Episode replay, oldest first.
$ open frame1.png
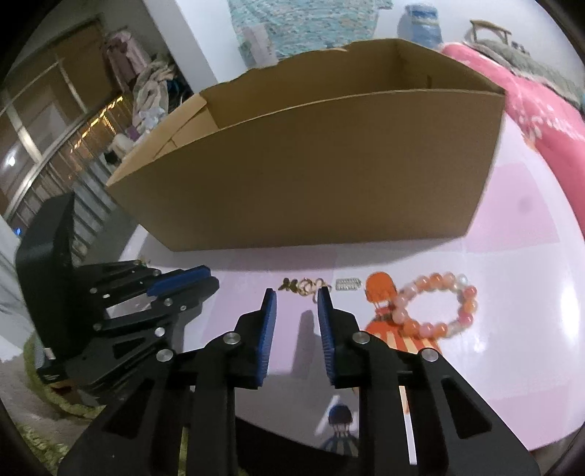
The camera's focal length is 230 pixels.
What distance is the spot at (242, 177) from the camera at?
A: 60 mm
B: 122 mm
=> B
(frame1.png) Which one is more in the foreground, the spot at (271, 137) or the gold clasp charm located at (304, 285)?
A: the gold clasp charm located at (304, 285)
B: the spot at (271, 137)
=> B
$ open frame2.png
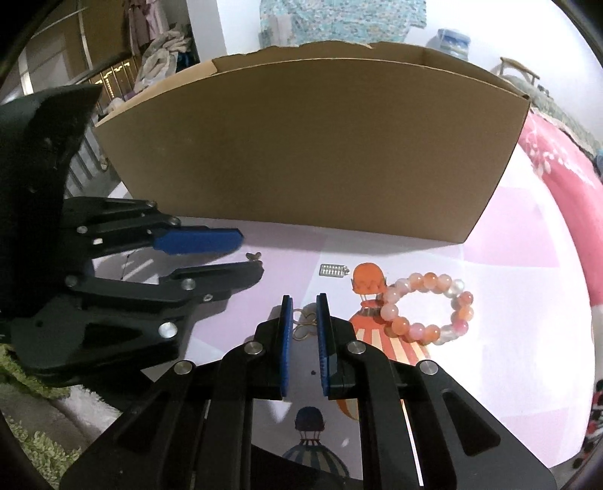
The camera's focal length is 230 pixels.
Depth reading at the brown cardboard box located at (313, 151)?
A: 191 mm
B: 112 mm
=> B
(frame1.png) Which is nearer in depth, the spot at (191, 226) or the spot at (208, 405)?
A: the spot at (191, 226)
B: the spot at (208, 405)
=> B
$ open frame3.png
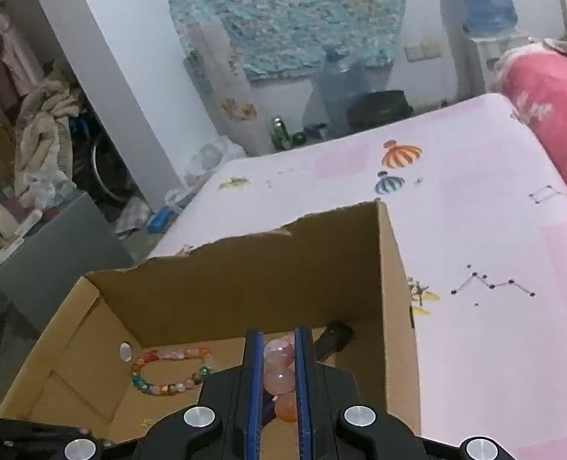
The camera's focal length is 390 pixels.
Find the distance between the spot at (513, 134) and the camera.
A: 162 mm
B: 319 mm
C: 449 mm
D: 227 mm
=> C
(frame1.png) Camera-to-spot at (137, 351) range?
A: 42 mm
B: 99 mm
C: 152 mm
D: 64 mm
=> B
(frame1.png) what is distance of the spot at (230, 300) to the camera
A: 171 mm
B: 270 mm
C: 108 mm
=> A
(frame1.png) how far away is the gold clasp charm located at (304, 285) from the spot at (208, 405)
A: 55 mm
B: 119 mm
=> B
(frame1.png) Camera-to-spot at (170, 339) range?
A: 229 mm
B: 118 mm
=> B
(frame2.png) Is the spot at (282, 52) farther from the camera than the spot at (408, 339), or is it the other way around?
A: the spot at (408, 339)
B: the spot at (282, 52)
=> B
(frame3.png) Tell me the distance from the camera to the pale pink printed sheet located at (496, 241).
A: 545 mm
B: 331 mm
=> B
